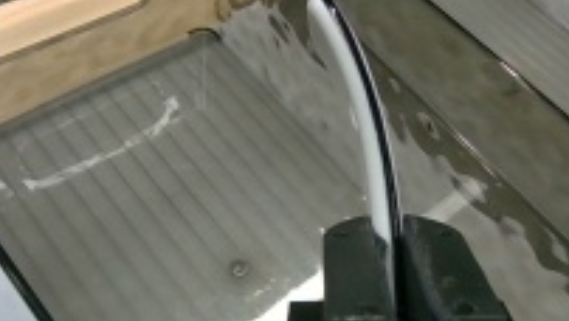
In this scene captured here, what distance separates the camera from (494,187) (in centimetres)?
22.1

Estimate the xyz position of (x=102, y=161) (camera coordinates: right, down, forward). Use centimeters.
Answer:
(-8.3, 0.1, 29.2)

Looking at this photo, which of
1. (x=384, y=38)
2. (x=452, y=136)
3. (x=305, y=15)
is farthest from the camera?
(x=384, y=38)

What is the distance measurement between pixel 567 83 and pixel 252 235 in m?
0.217

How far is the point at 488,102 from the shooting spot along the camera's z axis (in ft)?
0.870

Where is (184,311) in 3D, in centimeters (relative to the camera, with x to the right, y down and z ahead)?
(-4.1, 6.3, 25.3)

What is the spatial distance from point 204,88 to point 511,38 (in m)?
0.193

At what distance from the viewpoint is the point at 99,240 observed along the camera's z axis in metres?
0.268

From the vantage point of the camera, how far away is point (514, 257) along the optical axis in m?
0.228

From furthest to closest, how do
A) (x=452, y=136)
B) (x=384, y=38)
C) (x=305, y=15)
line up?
1. (x=384, y=38)
2. (x=305, y=15)
3. (x=452, y=136)

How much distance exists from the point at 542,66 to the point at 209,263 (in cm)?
23.5

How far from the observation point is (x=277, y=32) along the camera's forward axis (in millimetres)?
298

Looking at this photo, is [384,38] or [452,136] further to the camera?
[384,38]

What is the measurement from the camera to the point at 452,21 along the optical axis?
10.35 inches

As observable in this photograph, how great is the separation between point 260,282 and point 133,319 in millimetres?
54

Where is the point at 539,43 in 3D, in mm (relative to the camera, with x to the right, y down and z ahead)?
(159, -73, 377)

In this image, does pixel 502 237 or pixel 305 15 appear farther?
pixel 305 15

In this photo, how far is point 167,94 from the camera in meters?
0.318

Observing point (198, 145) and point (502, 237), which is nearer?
point (502, 237)

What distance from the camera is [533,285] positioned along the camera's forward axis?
226 mm

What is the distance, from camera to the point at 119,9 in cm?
30.1

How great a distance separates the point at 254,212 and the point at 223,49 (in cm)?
10.1

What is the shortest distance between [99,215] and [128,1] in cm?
10.1
